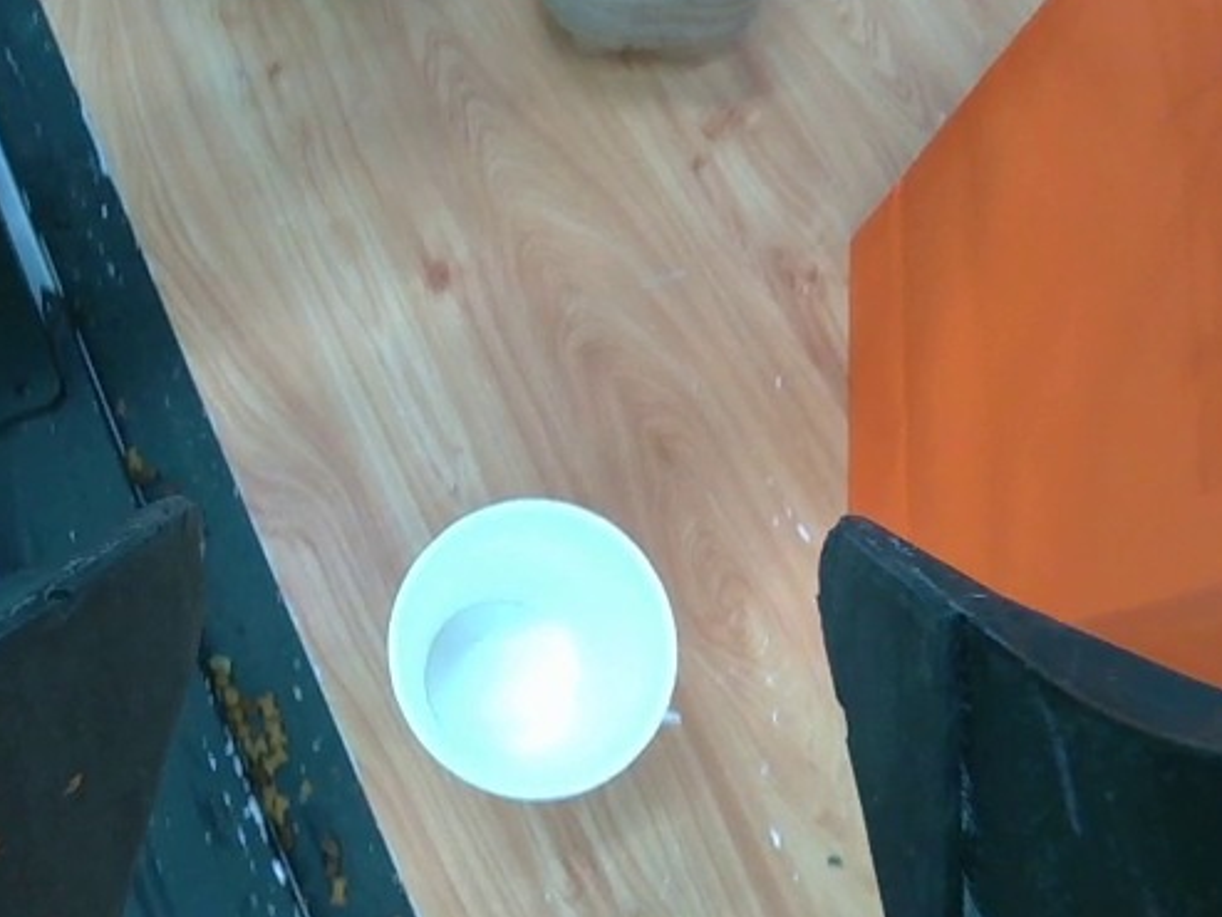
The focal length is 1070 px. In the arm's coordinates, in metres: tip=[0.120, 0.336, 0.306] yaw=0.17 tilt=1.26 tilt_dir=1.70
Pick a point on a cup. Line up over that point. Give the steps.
Cup: pixel (529, 625)
Going straight down, the gripper lands at: (436, 715)
Gap right in the picture ≈ 0.036 m
Gap up in the picture ≈ 0.036 m
Picture right, in the arm's axes = (cos(yaw), sin(yaw)) = (cos(0.17), sin(0.17)) = (0.986, 0.169)
Picture up, in the arm's axes = (-sin(yaw), cos(yaw)) = (-0.169, 0.986)
Move = gap right × picture right + gap up × picture up = 0.036 × (0.986, 0.169) + 0.036 × (-0.169, 0.986) = (0.029, 0.042) m
New position = tip + move = (0.120, 0.336) + (0.029, 0.042) = (0.149, 0.378) m
Length of the move = √(0.029² + 0.042²) = 0.051 m
Lined up to begin with (within 0.02 m)? 0.051 ≥ 0.02, so no
